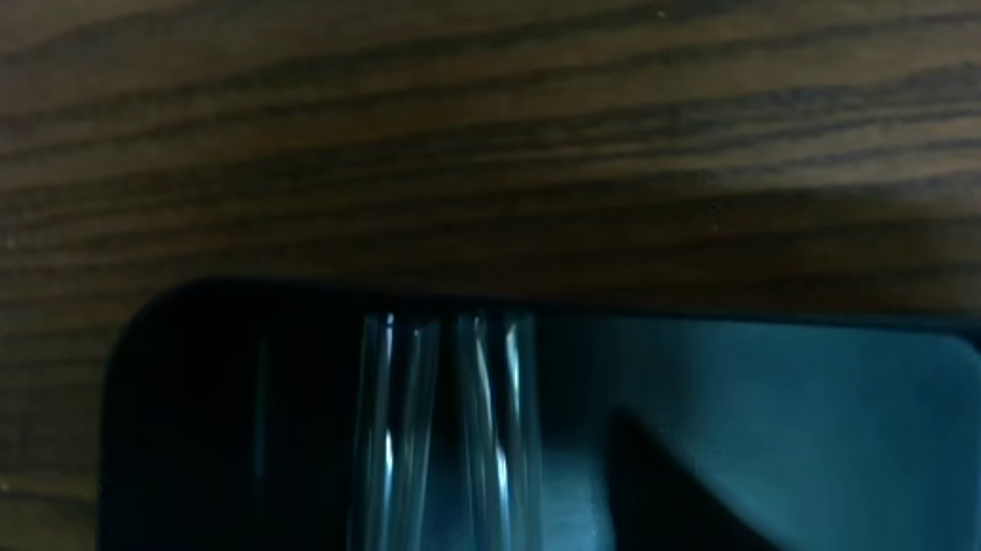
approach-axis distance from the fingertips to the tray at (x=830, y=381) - 40mm
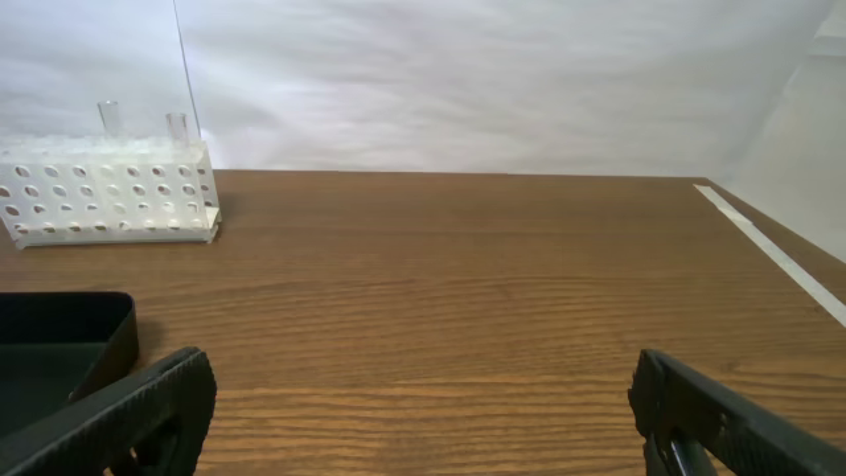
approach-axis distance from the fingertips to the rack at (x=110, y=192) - 275mm
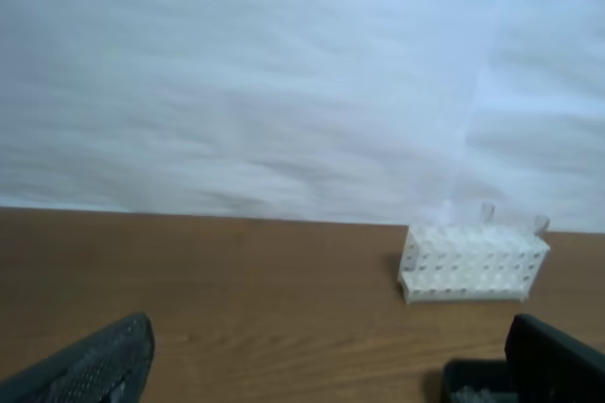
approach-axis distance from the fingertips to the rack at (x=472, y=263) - 322mm
